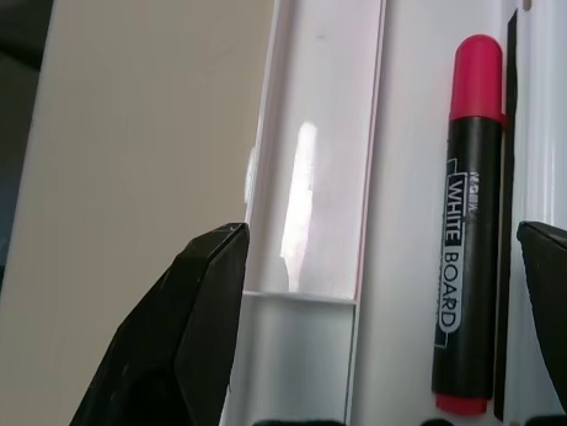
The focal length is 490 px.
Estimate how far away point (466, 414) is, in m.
0.144
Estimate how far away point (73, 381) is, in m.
0.154
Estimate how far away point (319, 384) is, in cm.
15.3
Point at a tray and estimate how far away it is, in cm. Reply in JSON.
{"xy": [317, 165], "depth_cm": 16.4}
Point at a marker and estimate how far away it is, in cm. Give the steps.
Position in the image: (469, 225)
Edge pixels: (461, 415), (477, 36)
Apparent size = sqrt((477 - 461)^2 + (415 - 36)^2) = 379 px
Actual size ≈ 12.2 cm
Distance = focal length * actual size / apparent size = 490 * 12.2 / 379 = 15.8 cm
